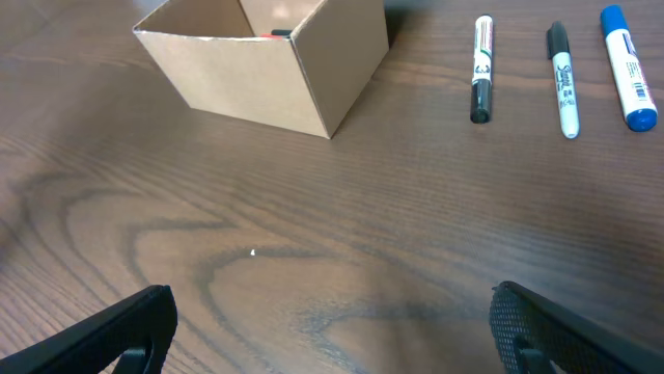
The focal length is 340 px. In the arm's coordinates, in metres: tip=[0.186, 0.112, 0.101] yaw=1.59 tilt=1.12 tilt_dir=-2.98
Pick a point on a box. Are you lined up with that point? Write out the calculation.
Box: pixel (286, 82)
Going straight down, the gripper lands: below the image
Offset right in the image ≈ -0.048 m
Offset up in the image ≈ 0.191 m
Image right, in the arm's axes = (cos(yaw), sin(yaw)) = (cos(1.59), sin(1.59)) = (-0.019, 1.000)
Image up, in the arm's axes = (-sin(yaw), cos(yaw)) = (-1.000, -0.019)
Move = offset right × image right + offset up × image up = -0.048 × (-0.019, 1.000) + 0.191 × (-1.000, -0.019) = (-0.190, -0.052) m
Goal = tip + move = (0.186, 0.112) + (-0.190, -0.052) = (-0.004, 0.060) m
Distance to move = √((-0.190)² + (-0.052)²) = 0.197 m
Lined up (within 0.02 m)? 0.197 ≥ 0.02, so no
